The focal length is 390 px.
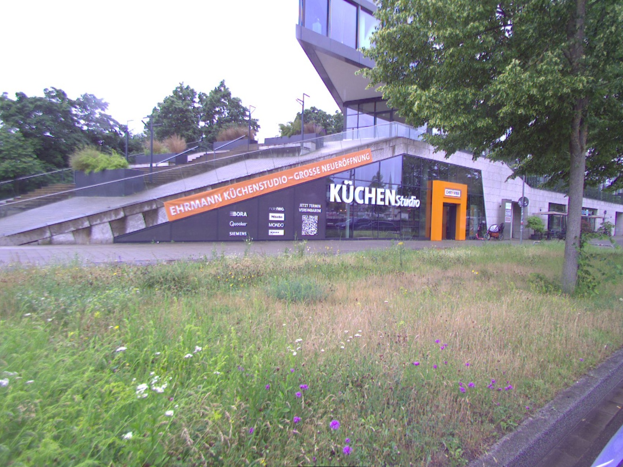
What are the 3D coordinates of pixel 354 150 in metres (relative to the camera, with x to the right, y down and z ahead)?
(2.41, -4.50, 21.73)

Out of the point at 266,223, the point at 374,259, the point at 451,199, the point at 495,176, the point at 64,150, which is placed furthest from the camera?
the point at 64,150

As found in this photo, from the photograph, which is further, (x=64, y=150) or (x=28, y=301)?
(x=64, y=150)

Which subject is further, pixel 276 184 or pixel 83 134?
pixel 83 134

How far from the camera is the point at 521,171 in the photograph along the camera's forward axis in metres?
9.59

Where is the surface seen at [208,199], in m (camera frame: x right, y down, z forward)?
(-4.51, -1.45, 17.14)

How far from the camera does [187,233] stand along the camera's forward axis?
16718 mm

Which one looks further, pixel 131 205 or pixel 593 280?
pixel 131 205

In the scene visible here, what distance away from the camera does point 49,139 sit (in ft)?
118

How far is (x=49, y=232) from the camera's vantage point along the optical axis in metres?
14.0

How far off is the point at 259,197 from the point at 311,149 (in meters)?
6.07

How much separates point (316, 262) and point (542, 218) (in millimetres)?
33619

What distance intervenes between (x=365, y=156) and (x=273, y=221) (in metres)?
7.00

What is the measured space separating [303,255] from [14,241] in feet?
33.6

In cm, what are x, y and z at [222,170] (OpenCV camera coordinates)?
(-473, -324, 2088)

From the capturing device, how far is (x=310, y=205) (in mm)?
20248

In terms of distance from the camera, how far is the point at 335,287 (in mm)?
6883

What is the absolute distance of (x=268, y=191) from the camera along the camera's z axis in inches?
740

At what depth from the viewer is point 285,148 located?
2284 centimetres

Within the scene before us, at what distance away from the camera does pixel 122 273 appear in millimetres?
6614

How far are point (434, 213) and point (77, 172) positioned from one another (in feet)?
69.0

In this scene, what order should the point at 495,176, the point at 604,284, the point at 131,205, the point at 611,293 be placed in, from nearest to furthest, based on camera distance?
1. the point at 611,293
2. the point at 604,284
3. the point at 131,205
4. the point at 495,176

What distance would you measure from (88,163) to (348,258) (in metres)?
14.7
